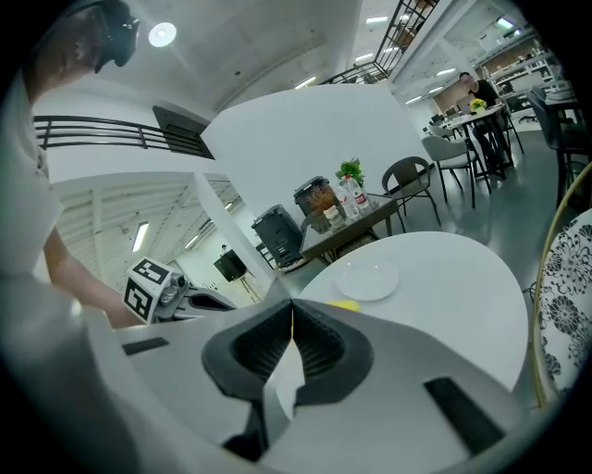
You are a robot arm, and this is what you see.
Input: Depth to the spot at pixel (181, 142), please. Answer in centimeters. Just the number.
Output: 224
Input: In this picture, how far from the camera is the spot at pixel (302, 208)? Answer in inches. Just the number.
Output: 84
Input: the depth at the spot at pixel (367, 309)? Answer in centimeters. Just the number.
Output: 23
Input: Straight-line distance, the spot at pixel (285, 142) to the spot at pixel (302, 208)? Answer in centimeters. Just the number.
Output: 140
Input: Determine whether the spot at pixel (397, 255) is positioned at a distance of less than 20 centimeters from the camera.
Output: no
